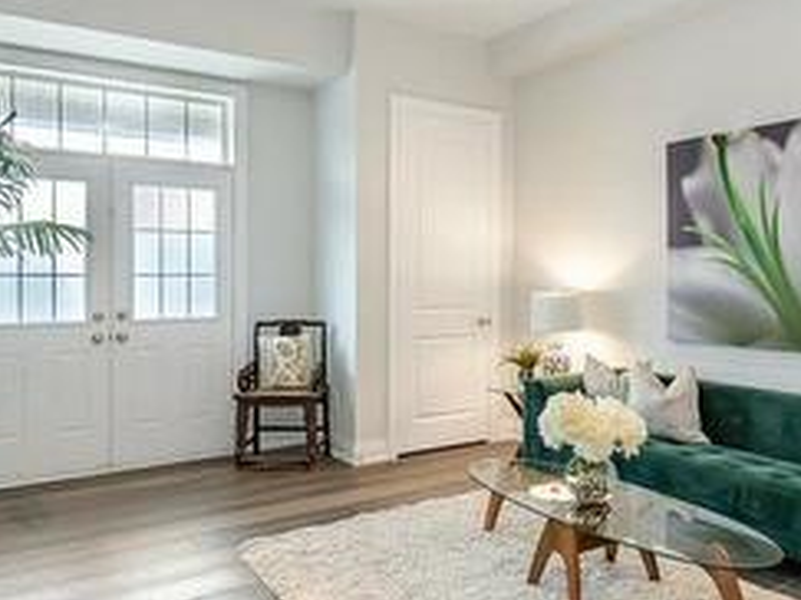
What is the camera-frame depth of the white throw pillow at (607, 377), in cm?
401.6
